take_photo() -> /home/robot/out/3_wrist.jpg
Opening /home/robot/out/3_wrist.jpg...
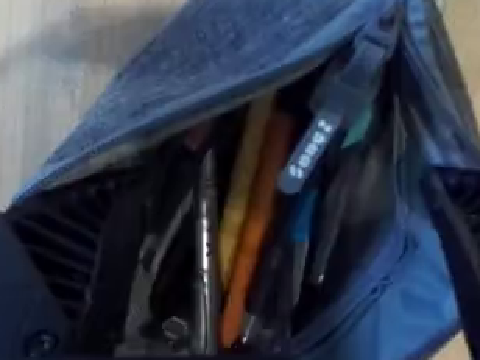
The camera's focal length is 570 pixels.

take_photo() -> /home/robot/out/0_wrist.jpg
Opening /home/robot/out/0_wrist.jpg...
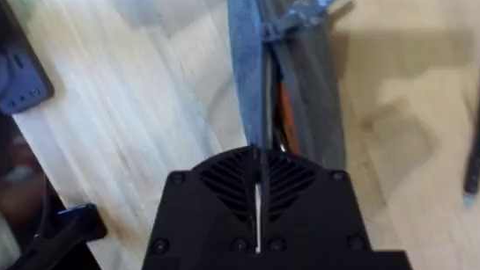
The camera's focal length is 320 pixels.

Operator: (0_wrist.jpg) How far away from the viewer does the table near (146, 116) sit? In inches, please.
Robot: 13.6 inches
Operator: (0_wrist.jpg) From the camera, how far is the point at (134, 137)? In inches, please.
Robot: 14.0 inches
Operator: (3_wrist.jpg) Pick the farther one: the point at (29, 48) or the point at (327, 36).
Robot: the point at (29, 48)
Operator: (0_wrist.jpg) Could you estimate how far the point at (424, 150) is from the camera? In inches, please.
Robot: 11.4 inches
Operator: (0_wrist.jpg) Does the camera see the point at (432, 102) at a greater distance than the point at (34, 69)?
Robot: no
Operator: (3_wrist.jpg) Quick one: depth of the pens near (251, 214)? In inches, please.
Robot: 9.1 inches
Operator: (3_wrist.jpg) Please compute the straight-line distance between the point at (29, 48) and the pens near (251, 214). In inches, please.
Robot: 4.7 inches
